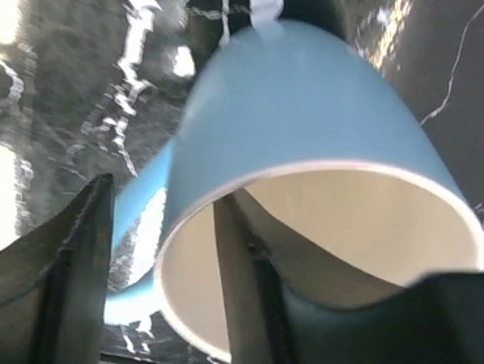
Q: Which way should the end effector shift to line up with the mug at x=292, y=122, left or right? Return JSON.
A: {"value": "right"}
